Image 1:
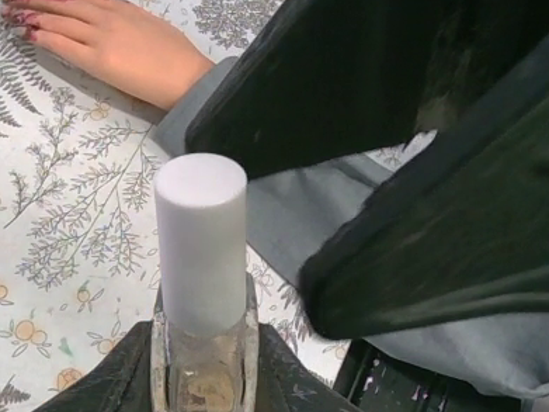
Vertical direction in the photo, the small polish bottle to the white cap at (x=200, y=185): up.
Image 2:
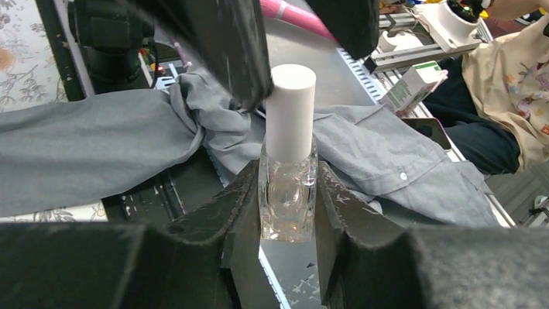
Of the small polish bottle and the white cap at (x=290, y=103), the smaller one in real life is the white cap.
